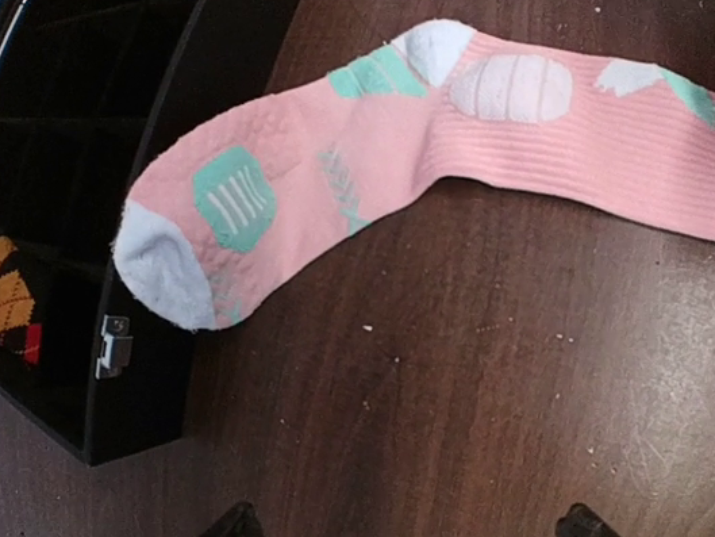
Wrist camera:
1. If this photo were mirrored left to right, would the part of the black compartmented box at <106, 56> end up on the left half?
no
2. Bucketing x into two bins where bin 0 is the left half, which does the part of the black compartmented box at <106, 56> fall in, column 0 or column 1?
column 0
